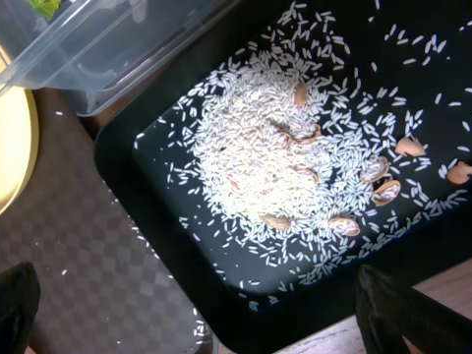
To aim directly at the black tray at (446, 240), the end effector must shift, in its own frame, down.
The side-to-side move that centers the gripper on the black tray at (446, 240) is 0.150 m to the right.
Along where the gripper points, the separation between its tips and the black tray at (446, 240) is 0.083 m.
